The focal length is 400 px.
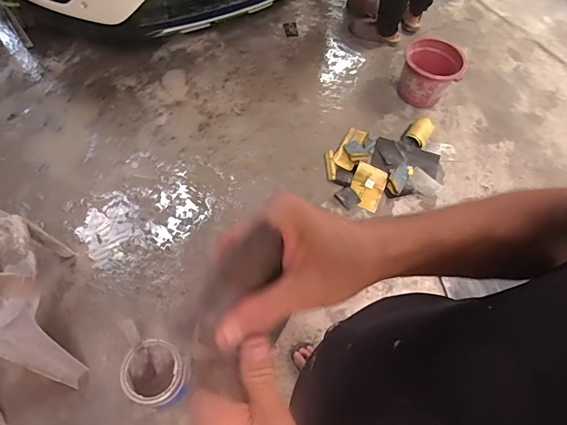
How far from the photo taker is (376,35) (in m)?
2.019

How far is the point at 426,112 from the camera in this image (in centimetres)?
183.6

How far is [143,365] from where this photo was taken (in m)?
1.188

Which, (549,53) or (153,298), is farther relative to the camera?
(549,53)

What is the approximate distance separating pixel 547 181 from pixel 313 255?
1.668m

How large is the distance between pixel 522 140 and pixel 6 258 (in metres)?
1.874

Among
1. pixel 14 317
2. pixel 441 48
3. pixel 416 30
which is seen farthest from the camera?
pixel 416 30

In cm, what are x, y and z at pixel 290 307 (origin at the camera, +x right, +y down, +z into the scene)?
(0.5, 6.5, 28.1)

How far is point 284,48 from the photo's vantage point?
6.482ft

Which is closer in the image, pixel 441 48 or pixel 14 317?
pixel 14 317

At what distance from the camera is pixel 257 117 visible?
1.785 meters

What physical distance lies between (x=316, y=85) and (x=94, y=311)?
52.23 inches

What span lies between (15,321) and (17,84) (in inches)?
47.27

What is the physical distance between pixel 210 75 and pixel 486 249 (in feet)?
5.617

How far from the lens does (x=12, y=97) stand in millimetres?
1684

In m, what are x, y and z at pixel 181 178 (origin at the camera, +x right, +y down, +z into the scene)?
(-0.407, -0.137, 1.591)

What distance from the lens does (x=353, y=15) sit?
214.6cm

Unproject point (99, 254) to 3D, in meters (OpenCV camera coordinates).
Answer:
(-0.659, 0.151, 1.432)

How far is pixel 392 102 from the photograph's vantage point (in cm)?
186.0

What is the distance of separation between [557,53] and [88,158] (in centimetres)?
211.3

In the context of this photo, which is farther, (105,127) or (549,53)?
(549,53)

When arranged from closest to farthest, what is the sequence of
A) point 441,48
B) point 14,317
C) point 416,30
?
point 14,317 < point 441,48 < point 416,30

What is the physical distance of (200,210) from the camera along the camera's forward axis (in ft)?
5.077
